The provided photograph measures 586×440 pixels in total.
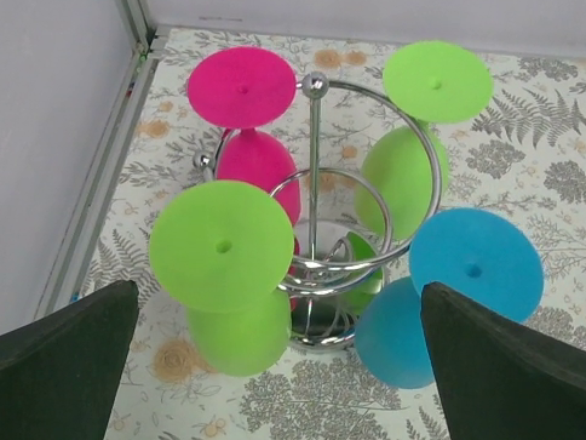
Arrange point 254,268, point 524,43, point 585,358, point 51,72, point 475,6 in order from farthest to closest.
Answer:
1. point 524,43
2. point 475,6
3. point 51,72
4. point 254,268
5. point 585,358

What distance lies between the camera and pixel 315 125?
26.1cm

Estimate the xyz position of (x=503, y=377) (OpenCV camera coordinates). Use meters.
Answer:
(0.043, 0.032, 0.095)

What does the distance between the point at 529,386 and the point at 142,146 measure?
1.918 ft

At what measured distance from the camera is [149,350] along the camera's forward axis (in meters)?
0.480

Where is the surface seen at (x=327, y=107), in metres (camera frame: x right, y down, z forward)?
(0.046, -0.150, 0.632)

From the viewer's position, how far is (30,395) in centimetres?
8.7

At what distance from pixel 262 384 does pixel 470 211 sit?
28.5 centimetres

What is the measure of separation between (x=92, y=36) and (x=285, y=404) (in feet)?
1.680

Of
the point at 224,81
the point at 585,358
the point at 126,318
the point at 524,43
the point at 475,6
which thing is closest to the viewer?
the point at 585,358

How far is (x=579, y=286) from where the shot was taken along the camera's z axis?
0.510 metres

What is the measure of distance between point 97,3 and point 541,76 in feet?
1.996

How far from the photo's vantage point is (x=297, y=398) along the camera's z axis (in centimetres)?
45.8

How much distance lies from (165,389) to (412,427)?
243 millimetres

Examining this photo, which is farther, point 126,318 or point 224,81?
point 224,81

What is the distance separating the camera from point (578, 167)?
584mm

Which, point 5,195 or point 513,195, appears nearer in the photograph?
point 5,195

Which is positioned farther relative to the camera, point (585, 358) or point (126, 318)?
point (126, 318)

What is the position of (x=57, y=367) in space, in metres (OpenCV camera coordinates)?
(-0.050, 0.031, 0.097)

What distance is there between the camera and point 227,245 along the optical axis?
249mm

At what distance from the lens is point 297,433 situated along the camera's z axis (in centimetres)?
44.3

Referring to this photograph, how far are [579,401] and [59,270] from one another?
22.97 inches

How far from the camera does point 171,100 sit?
64.1 cm
